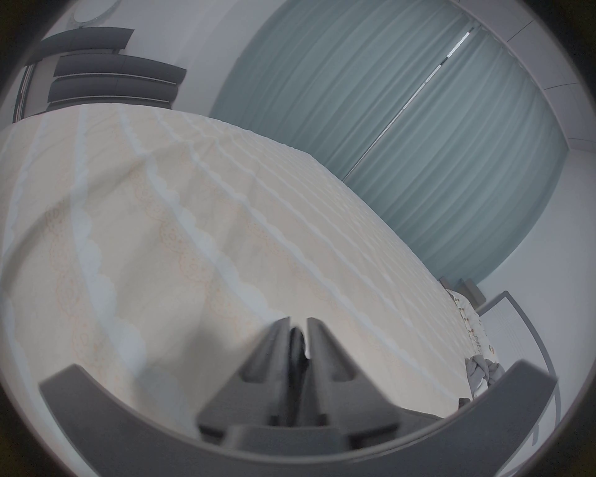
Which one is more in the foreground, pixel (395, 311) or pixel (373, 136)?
pixel (395, 311)
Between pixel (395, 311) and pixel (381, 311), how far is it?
around 5.0 cm
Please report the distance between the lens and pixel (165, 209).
around 11.1 cm
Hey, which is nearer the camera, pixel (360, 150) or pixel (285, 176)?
pixel (285, 176)
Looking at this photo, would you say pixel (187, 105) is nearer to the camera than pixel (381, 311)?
no
